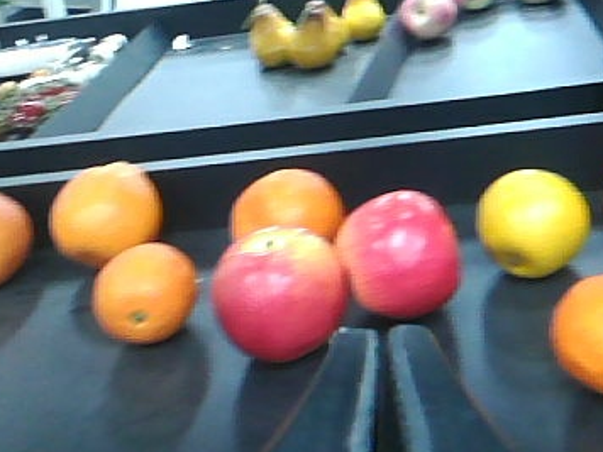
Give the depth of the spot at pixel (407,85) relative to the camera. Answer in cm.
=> 114.9
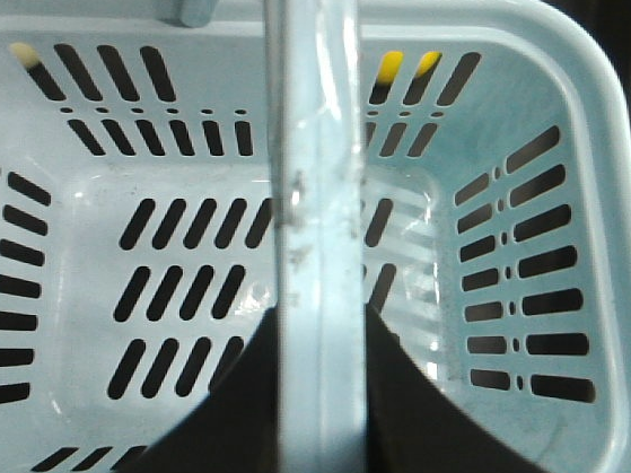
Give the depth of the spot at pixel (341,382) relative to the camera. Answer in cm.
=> 8.3
